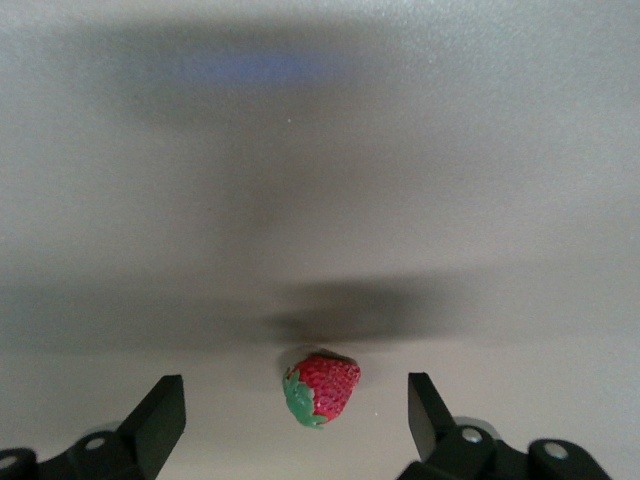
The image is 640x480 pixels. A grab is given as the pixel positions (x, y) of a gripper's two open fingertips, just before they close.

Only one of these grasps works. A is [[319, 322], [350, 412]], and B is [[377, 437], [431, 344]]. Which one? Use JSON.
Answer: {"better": "A", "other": "misses"}

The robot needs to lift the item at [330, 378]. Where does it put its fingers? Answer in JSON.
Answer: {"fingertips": [[279, 325], [345, 415]]}

